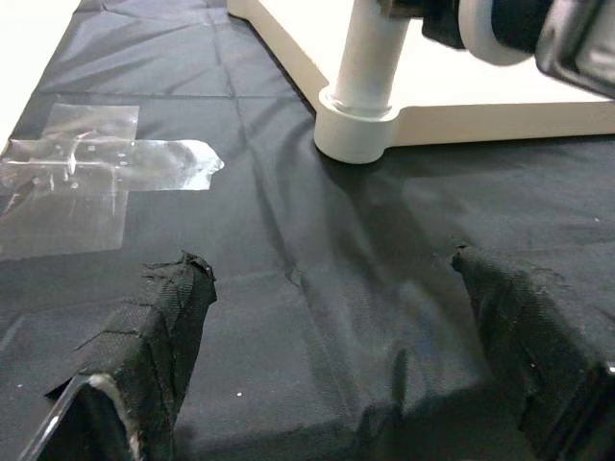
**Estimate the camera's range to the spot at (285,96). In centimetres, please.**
34.1

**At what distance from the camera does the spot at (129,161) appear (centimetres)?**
23.9

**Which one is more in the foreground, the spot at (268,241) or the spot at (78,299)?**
spot at (78,299)

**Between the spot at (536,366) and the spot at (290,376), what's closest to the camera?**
spot at (536,366)

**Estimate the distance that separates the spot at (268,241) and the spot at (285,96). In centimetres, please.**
18.5

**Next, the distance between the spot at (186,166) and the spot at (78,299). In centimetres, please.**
11.0

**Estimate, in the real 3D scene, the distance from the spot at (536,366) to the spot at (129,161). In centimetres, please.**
23.8

